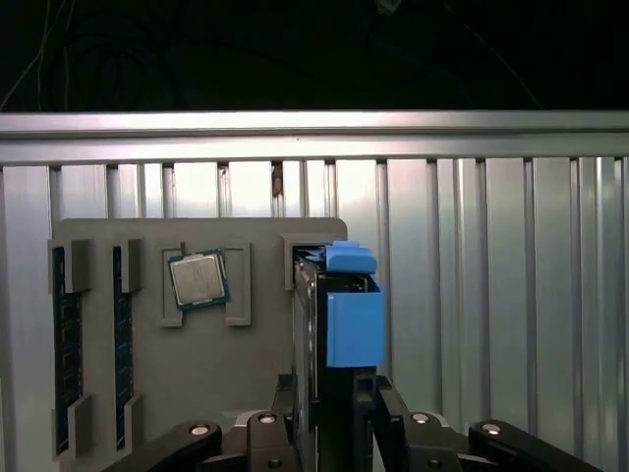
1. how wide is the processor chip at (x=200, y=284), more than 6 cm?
No.
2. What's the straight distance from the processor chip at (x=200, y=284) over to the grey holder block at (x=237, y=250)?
3.5 cm.
